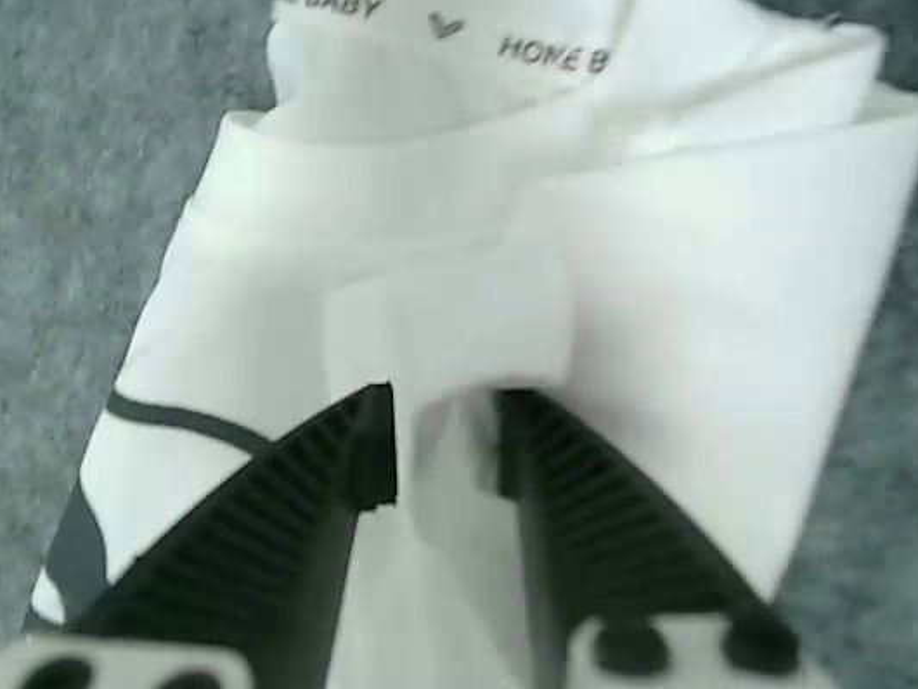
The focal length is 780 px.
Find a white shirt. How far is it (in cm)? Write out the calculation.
Position in the image: (633, 257)
Edges: (193, 200), (835, 415)
Size in the image = sqrt((835 - 193)^2 + (415 - 200)^2) = 677 px
Physical size ≈ 11.7 cm
Depth = focal length * physical size / size in the image = 780 * 11.7 / 677 = 13.5 cm
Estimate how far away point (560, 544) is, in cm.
9.4
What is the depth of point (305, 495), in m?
0.104
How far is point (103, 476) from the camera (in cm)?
15.3
